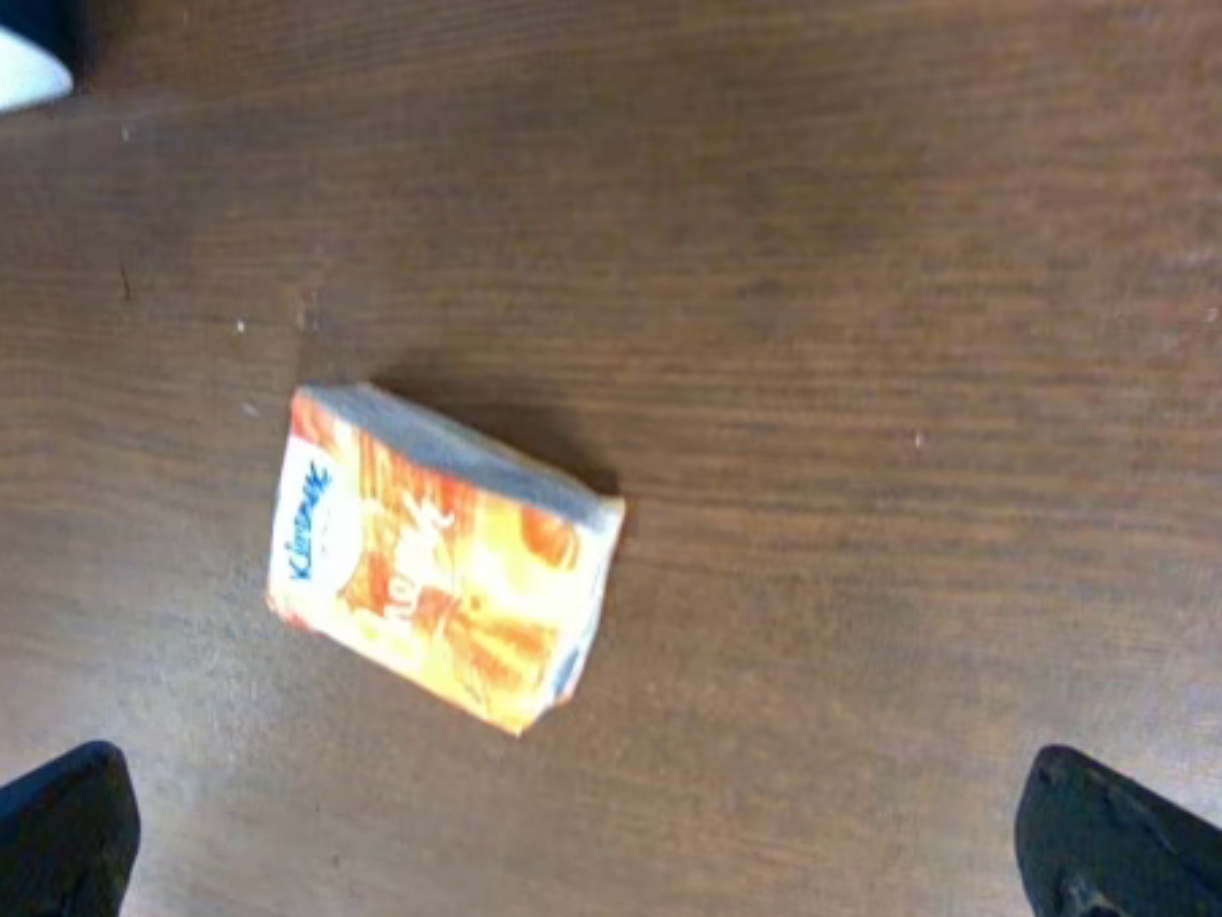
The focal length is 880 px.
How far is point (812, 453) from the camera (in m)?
0.176
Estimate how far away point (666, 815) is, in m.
0.201
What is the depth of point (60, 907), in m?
0.083
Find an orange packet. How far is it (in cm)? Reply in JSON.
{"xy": [444, 542], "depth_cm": 17.9}
